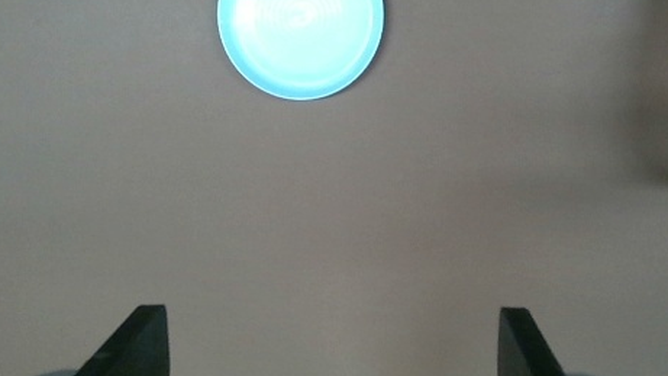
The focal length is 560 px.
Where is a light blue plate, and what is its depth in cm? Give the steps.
Pixel: (300, 0)
Opposite edges: (218, 14), (383, 14)
Size in pixels = 383 − 218 = 165 px
Actual size ≈ 18.5 cm
Depth = focal length × actual size ÷ size in pixels = 560 × 18.5 ÷ 165 = 62.8 cm
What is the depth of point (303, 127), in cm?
65.5
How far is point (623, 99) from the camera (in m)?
0.623
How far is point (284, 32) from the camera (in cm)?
63.4
